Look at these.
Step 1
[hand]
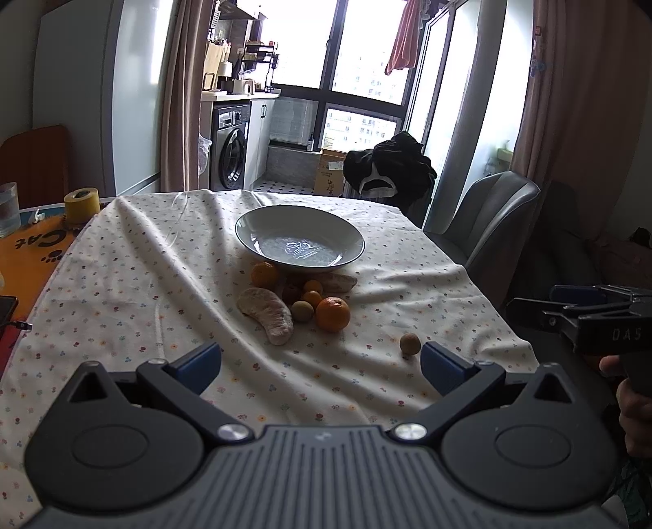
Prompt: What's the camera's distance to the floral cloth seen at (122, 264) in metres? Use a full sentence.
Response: Seen from the camera, the floral cloth seen at (122, 264) lies at a depth of 0.387m.

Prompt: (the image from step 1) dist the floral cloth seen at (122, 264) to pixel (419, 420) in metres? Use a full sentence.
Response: The estimated distance from pixel (419, 420) to the floral cloth seen at (122, 264) is 0.460m.

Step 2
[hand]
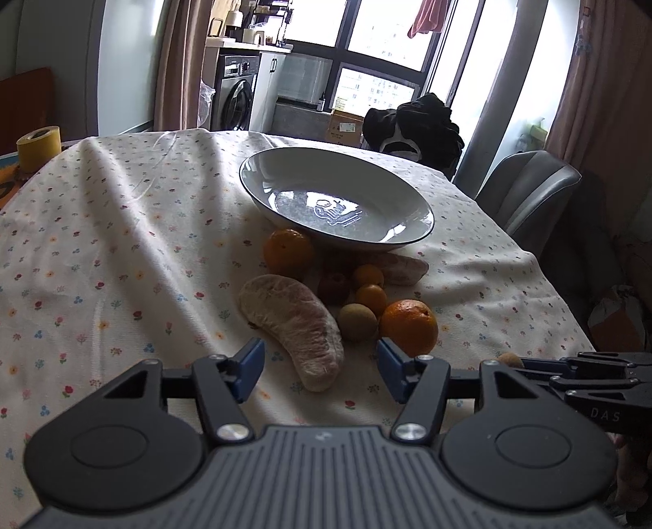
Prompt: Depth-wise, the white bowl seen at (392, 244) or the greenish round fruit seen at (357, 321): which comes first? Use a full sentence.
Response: Of the two, the white bowl seen at (392, 244) and the greenish round fruit seen at (357, 321), the one nearest the camera is the greenish round fruit.

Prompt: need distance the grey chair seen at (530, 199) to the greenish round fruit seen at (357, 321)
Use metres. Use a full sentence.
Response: The grey chair seen at (530, 199) and the greenish round fruit seen at (357, 321) sit about 1.037m from each other.

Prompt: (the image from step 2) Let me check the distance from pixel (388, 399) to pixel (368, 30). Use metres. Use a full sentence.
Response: Going straight from pixel (388, 399) to pixel (368, 30) covers 2.956m.

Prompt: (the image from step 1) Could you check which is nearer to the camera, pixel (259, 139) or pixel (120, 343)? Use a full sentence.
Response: Of pixel (259, 139) and pixel (120, 343), nearest the camera position is pixel (120, 343).

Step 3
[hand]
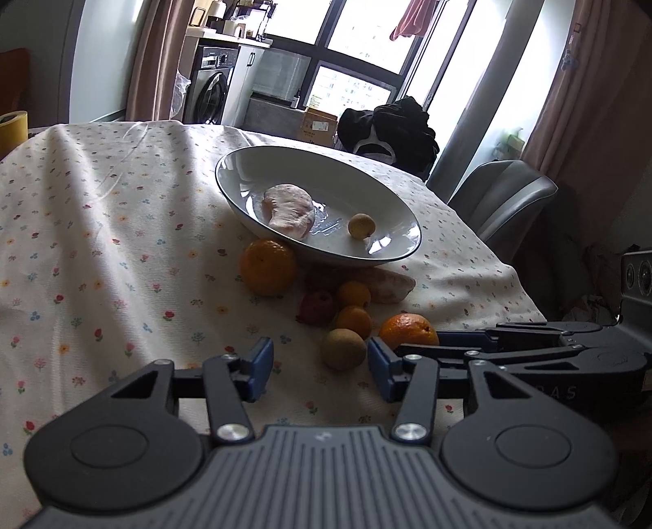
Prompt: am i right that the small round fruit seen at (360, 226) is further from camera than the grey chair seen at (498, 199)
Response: no

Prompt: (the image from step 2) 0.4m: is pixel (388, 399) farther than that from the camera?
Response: no

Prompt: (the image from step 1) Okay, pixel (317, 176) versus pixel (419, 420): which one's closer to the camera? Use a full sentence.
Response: Of pixel (419, 420) and pixel (317, 176), the one nearer the lens is pixel (419, 420).

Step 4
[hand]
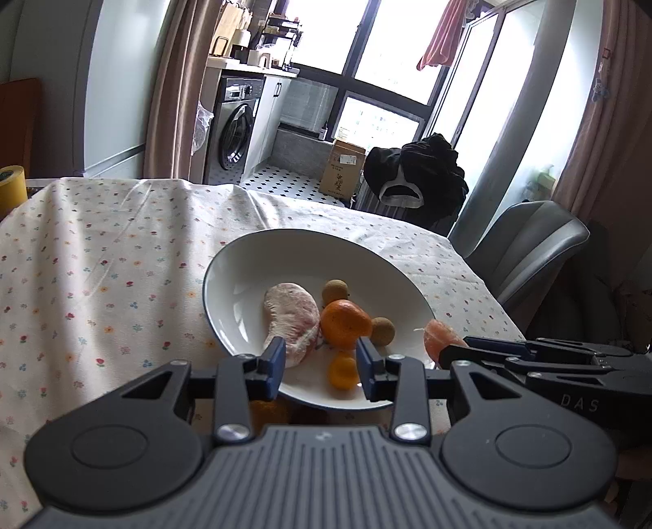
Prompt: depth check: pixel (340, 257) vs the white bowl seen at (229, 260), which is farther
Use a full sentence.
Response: Seen from the camera, of pixel (340, 257) and the white bowl seen at (229, 260) the further one is pixel (340, 257).

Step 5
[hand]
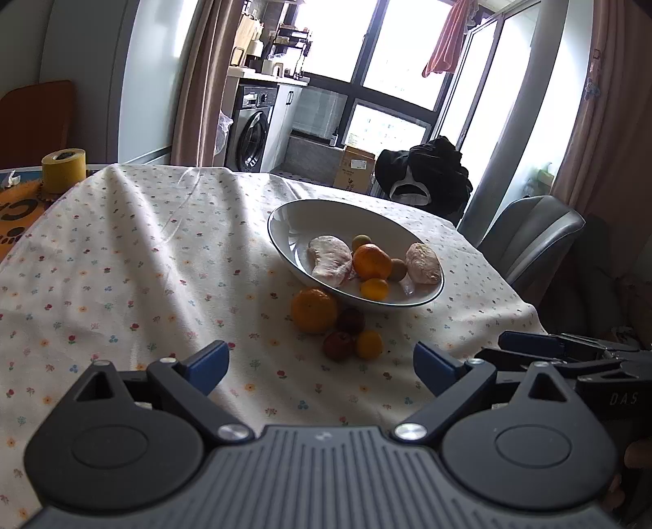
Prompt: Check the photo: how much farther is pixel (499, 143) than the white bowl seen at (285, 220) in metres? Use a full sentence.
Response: Along the optical axis, pixel (499, 143) is offset behind the white bowl seen at (285, 220) by 0.771m.

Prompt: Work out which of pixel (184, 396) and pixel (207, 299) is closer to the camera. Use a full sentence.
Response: In this photo, of pixel (184, 396) and pixel (207, 299), the one closer to the camera is pixel (184, 396).

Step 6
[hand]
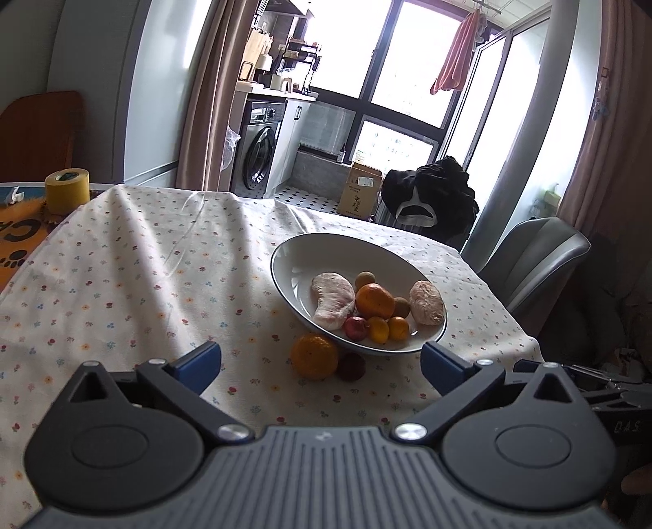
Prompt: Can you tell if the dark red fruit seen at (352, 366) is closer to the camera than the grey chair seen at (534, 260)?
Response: yes

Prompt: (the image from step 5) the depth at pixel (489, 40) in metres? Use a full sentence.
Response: The depth of pixel (489, 40) is 1.404m.

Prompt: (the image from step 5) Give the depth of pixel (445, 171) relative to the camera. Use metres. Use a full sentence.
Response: Pixel (445, 171) sits 1.189m from the camera.

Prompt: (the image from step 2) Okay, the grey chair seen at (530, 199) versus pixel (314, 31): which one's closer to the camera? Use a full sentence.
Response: Measured from the camera, the closer of the grey chair seen at (530, 199) and pixel (314, 31) is the grey chair seen at (530, 199).

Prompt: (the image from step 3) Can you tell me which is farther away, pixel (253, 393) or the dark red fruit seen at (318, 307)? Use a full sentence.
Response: For pixel (253, 393) versus the dark red fruit seen at (318, 307), the deeper object is the dark red fruit seen at (318, 307).

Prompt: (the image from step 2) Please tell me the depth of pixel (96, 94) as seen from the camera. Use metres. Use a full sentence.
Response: The distance between the camera and pixel (96, 94) comes out to 0.598m.

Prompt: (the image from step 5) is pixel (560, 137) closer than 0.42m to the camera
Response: no

